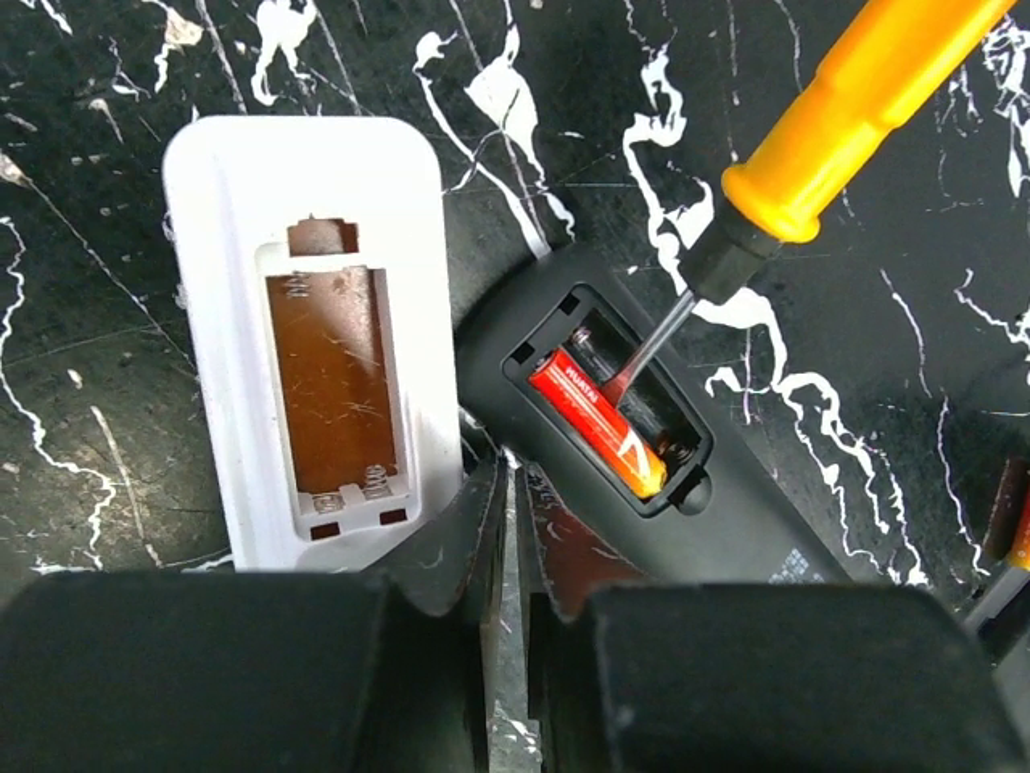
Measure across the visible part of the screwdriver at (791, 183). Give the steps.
True size ~ 1.5 cm
Endpoints: (755, 153), (823, 210)
Size in the image = sqrt((823 - 755)**2 + (210 - 153)**2) = 89 px
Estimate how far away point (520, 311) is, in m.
0.136
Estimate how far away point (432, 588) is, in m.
0.074
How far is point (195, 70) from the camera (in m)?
0.118
